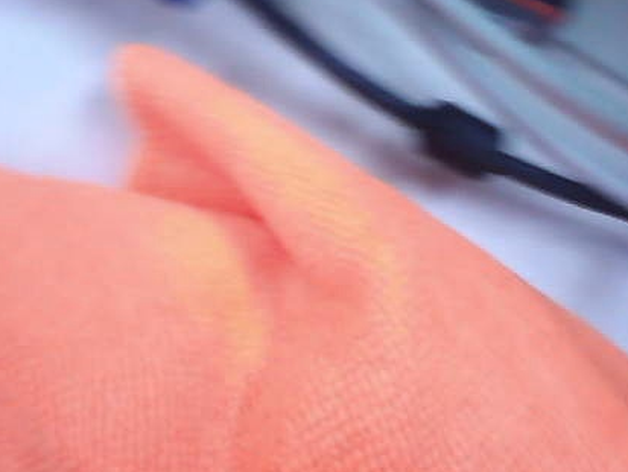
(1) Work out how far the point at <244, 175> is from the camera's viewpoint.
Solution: Roughly 13.8 centimeters.
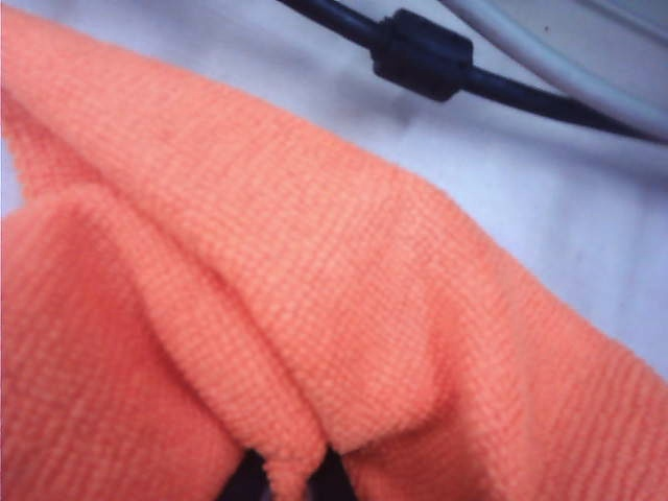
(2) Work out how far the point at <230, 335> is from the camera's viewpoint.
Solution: Roughly 7.4 centimeters.
